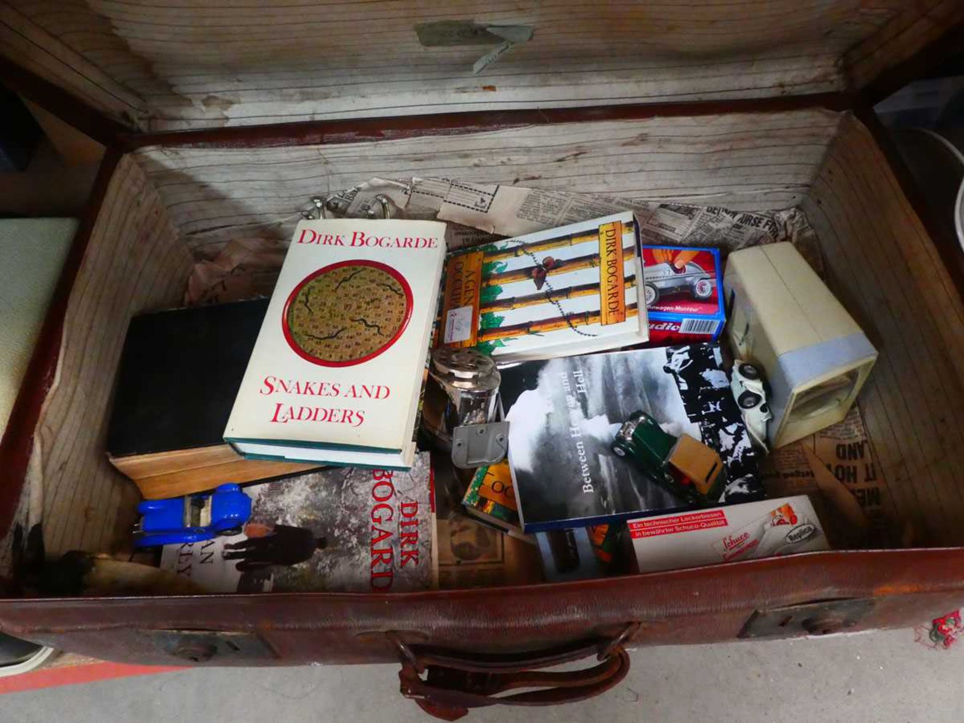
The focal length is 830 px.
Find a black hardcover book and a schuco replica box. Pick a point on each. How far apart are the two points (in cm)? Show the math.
Black hardcover book: pixel (592, 419), depth ~ 75.3 cm
Schuco replica box: pixel (727, 533), depth ~ 66.9 cm
Difference across the image ~ 13.0 cm
Depth difference = 75.3 - 66.9 = 8.4 cm
Distance = sqrt(difference across the image**2 + depth difference**2) = sqrt(13.0**2 + 8.4**2) = 15.5 cm
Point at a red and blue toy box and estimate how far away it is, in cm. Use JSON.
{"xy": [683, 294], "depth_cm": 82.3}
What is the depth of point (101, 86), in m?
0.748
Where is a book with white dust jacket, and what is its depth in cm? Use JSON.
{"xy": [342, 346], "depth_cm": 71.7}
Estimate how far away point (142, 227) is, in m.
0.794
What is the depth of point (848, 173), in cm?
78.4
